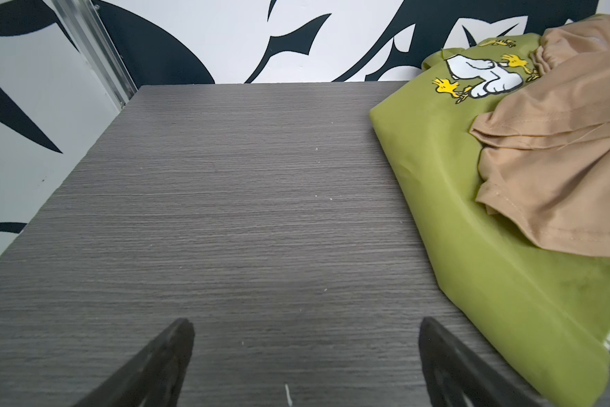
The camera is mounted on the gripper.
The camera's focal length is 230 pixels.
1. Could you work out how far sideways the hand must move to line up with the tan cloth at x=554, y=155, in centimetres?
21.6 centimetres right
2. Which way, up or down in its own camera frame, should the end effector shift to point directly at the tan cloth at x=554, y=155?
Up
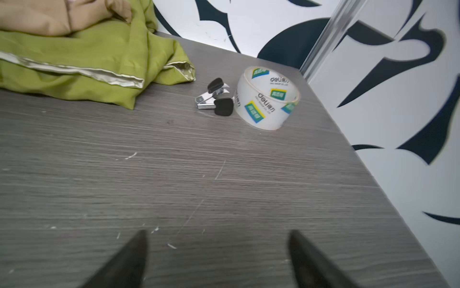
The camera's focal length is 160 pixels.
3. Could you work out how far sideways the hand must move to line up with the tan cloth at x=40, y=17, in centimetres?
17.7 centimetres left
4. Which way, up or down in its own camera frame, should the end effector shift to point directly at the tan cloth at x=40, y=17?
Up
